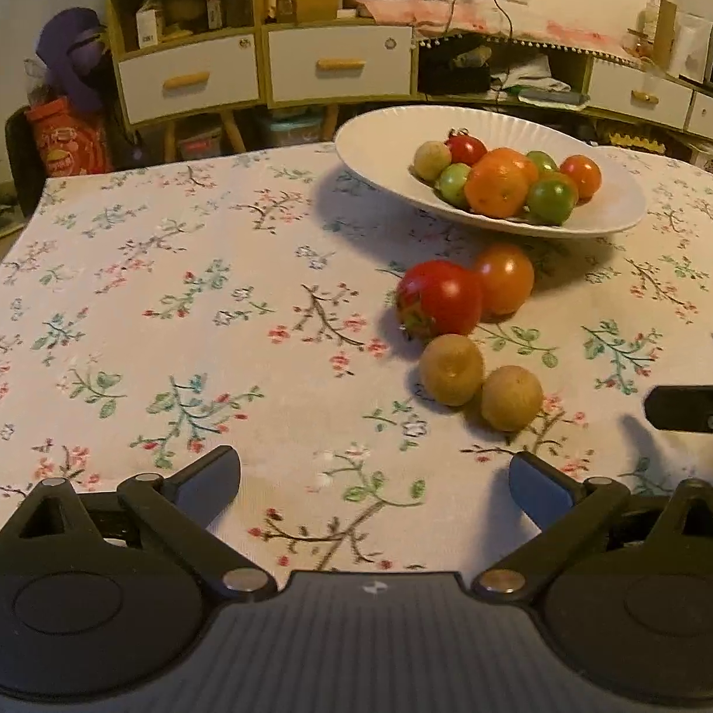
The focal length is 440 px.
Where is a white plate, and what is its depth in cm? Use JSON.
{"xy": [376, 145], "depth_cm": 27.6}
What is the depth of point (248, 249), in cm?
23.8
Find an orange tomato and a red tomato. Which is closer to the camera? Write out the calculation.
Orange tomato: at (503, 268), depth ~ 19.4 cm
Red tomato: at (438, 295), depth ~ 17.4 cm
Depths: 17.4 < 19.4
Answer: red tomato
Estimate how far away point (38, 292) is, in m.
0.218
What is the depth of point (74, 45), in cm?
70.9
